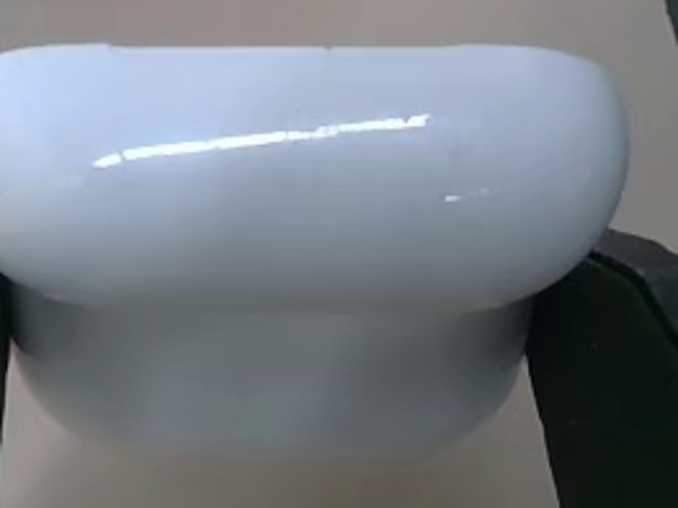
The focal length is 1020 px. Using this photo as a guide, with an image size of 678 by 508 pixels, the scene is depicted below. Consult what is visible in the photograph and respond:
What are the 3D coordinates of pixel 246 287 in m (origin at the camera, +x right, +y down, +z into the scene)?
(-0.007, 0.003, 0.077)

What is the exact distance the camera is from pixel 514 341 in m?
0.10

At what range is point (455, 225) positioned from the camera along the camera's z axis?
2.91 inches

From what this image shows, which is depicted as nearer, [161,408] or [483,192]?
[483,192]

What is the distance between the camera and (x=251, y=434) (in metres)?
0.10

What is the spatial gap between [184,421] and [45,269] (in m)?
0.03

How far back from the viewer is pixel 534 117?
0.07 metres

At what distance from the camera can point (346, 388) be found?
9.5 cm

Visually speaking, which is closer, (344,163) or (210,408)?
(344,163)

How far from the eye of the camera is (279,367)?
93 mm

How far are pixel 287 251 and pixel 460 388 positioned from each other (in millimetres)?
30

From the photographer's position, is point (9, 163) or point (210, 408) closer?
point (9, 163)

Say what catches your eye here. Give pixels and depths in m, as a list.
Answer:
- white case (282, 217): 0.072 m

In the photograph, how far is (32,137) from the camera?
7.1 centimetres

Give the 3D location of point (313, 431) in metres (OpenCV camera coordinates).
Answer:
(-0.003, 0.017, 0.098)

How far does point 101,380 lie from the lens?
0.310 ft

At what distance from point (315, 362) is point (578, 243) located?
2.6 cm

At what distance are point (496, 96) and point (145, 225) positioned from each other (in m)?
0.03
